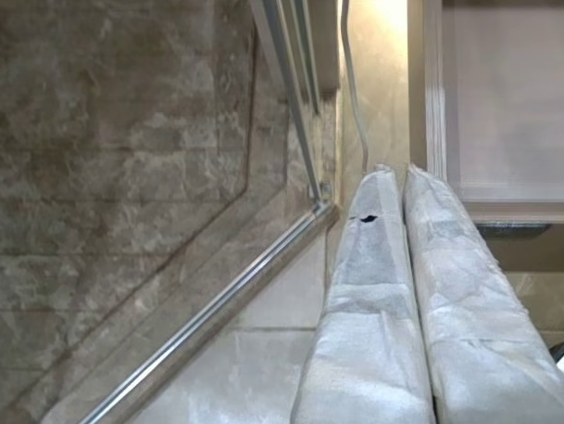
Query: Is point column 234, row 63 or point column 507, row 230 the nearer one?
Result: Point column 507, row 230
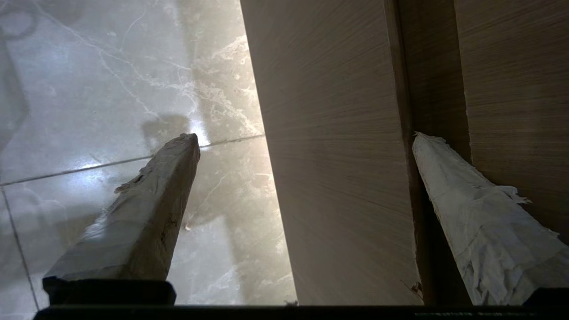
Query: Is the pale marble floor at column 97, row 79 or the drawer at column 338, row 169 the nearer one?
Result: The drawer
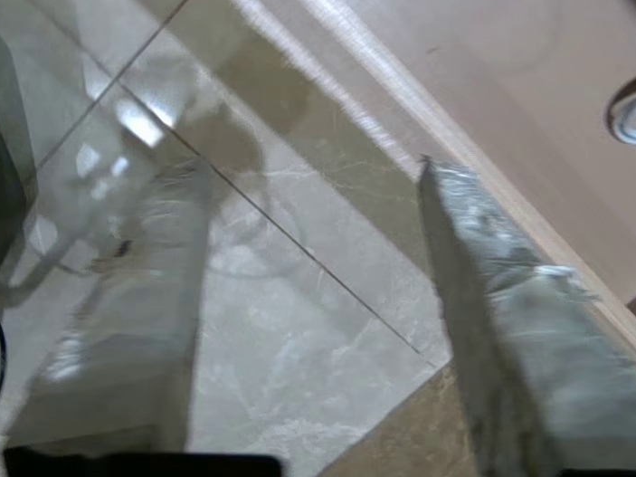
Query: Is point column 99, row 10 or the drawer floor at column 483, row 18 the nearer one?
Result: The drawer floor at column 483, row 18
